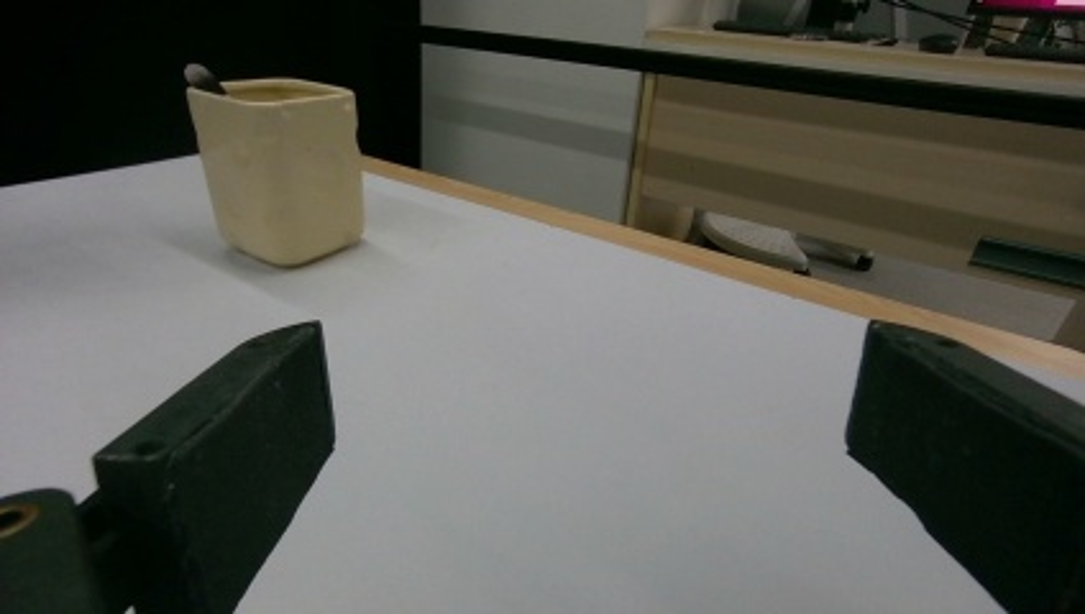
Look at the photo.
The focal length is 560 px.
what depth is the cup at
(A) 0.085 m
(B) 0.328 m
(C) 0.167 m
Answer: B
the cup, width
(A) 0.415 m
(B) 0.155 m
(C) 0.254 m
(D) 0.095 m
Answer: D
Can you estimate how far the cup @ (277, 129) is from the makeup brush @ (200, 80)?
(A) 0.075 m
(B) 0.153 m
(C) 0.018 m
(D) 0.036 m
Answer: A
